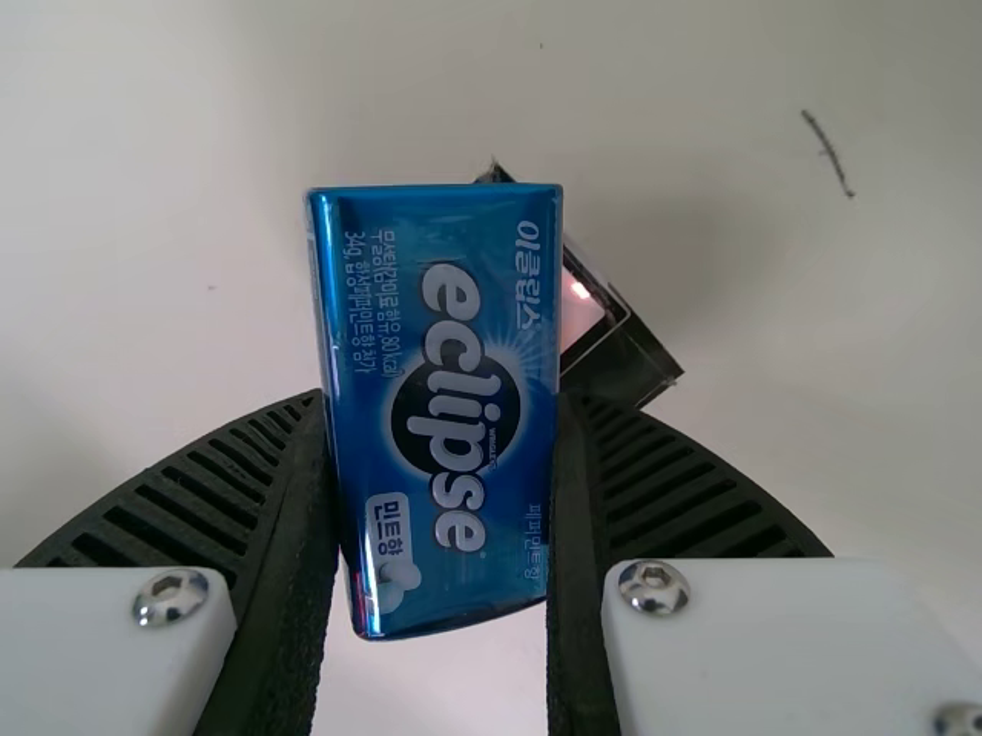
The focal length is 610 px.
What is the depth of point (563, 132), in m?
0.137
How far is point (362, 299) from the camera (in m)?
0.089
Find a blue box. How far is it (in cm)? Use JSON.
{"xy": [438, 276], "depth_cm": 9.1}
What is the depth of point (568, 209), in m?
0.142
